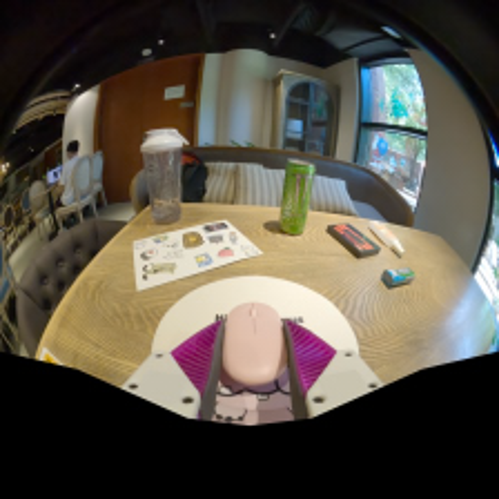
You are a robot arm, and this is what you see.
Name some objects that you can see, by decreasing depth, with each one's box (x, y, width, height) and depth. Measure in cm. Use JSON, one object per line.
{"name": "glass door cabinet", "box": [272, 71, 67, 85], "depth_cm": 193.2}
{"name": "white chair", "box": [91, 151, 16, 54], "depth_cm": 188.3}
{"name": "striped cushion", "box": [203, 163, 33, 42], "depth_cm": 127.1}
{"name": "black backpack", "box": [183, 160, 24, 43], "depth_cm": 119.0}
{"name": "striped cushion", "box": [310, 176, 49, 40], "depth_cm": 112.9}
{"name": "striped cushion", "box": [234, 163, 51, 44], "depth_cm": 111.1}
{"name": "white marker pen", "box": [368, 221, 37, 35], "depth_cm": 41.6}
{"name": "black red box", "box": [327, 223, 54, 35], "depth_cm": 39.0}
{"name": "green beverage can", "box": [281, 158, 35, 78], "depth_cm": 33.6}
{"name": "clear plastic bottle", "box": [140, 129, 47, 96], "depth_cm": 32.4}
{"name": "white sticker sheet", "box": [134, 221, 129, 71], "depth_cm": 31.1}
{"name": "small blue green packet", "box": [381, 267, 33, 20], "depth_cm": 26.6}
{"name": "white round placemat", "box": [151, 276, 208, 78], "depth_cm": 22.3}

